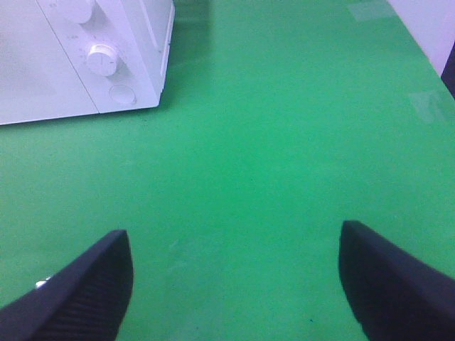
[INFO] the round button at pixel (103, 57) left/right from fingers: 148 millimetres left
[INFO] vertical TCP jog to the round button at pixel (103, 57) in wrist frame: 30 millimetres up
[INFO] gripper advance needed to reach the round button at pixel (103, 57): 365 millimetres
